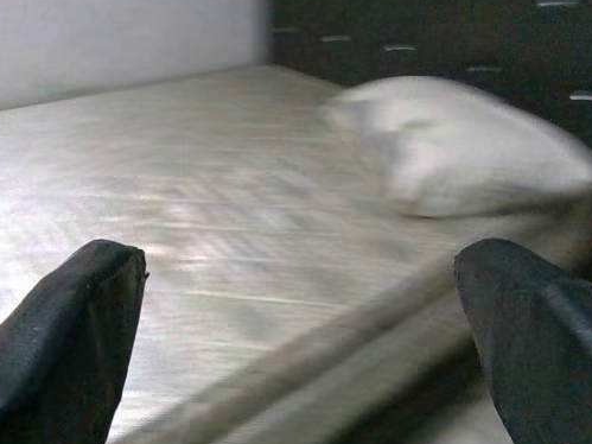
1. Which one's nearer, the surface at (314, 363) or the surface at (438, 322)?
The surface at (314, 363)
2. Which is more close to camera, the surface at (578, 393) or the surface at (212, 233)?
The surface at (578, 393)
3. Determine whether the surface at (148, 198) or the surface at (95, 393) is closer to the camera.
The surface at (95, 393)
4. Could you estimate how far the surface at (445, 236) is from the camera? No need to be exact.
843 millimeters
